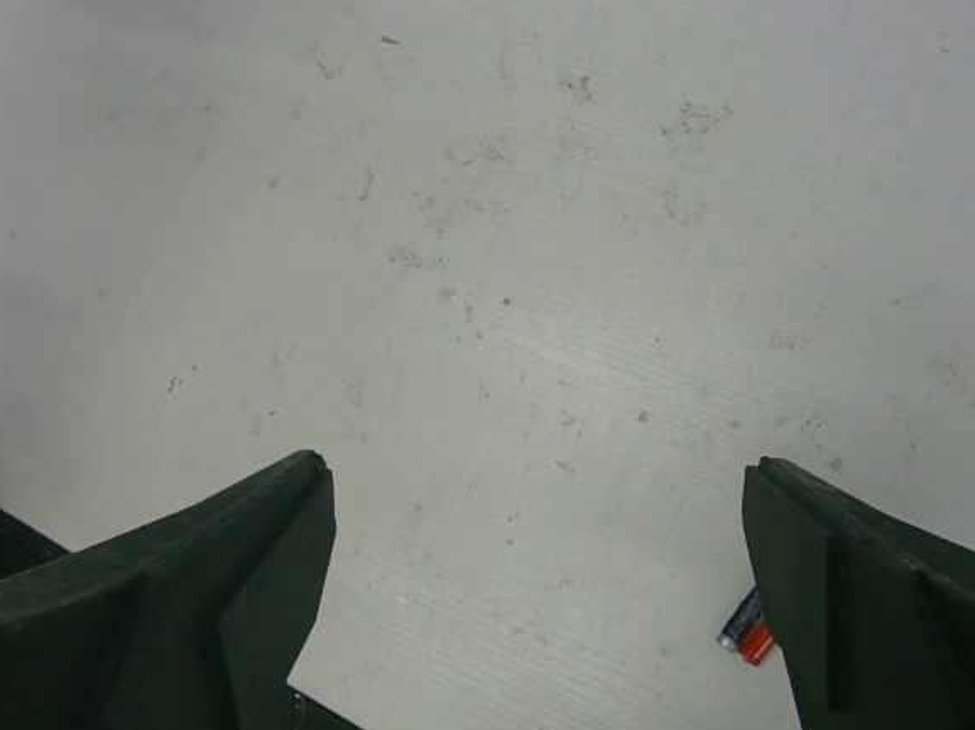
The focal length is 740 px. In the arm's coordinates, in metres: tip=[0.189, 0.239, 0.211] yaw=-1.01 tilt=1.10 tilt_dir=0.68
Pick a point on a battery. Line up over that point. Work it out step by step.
Battery: at (744, 621)
Where the gripper would land: (642, 504)
Gap right in the picture ≈ 0.045 m
Gap up in the picture ≈ -0.051 m
Picture right, in the arm's axes = (cos(yaw), sin(yaw)) = (cos(-1.01), sin(-1.01)) = (0.532, -0.847)
Picture up, in the arm's axes = (-sin(yaw), cos(yaw)) = (0.847, 0.532)
Move = gap right × picture right + gap up × picture up = 0.045 × (0.532, -0.847) + (-0.051) × (0.847, 0.532) = (-0.019, -0.065) m
Goal = tip + move = (0.189, 0.239) + (-0.019, -0.065) = (0.170, 0.174) m
Distance to move = √((-0.019)² + (-0.065)²) = 0.068 m
Lined up to begin with (within 0.02 m)? 0.068 ≥ 0.02, so no
